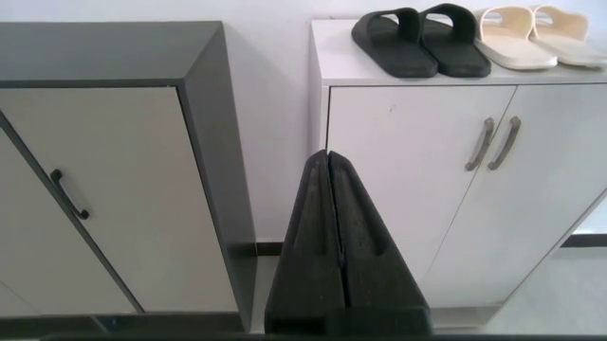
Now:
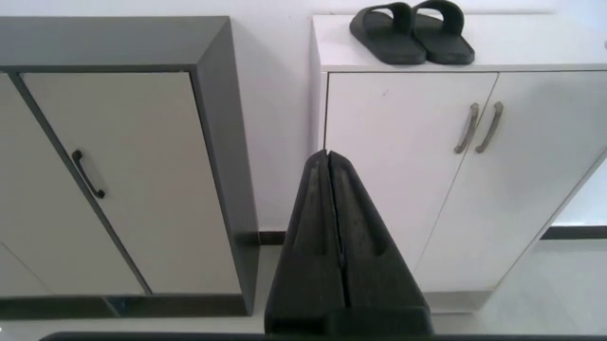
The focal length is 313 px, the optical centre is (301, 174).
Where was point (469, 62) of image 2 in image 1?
[485, 75]
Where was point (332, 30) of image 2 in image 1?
[333, 37]
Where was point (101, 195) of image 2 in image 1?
[85, 216]
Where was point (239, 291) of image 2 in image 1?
[235, 308]
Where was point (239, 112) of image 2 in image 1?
[234, 122]
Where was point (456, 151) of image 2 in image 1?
[468, 168]
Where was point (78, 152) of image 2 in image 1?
[57, 172]
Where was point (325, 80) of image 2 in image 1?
[327, 95]
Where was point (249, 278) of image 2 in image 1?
[246, 292]
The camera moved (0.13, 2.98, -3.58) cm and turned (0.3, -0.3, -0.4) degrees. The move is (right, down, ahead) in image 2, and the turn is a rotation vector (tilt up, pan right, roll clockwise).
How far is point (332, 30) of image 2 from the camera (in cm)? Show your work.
Same point in image 1: (333, 37)
Lens distortion: small
Corrected for the turn = (333, 37) rotated by (-0.3, 0.3, 0.4) degrees = (336, 39)
Disparity in y = 39 − 30 = 9 px, too small to triangulate
Estimated depth ≈ 49.4 cm
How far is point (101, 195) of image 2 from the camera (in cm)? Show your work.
Same point in image 1: (85, 216)
Lens distortion: small
Corrected for the turn = (85, 216) rotated by (-0.3, 0.3, 0.4) degrees = (87, 216)
Disparity in y = 216 − 195 = 21 px
Pixels from centre = 216 − 174 = 42 px
Depth = (focal length × move down − pixels from centre × move ahead) / disparity = (313 × 2.98 − 42 × (-3.58)) / 21 = (932.74 − (-150.36)) / 21 = 1083.1 / 21 = 51.6 cm
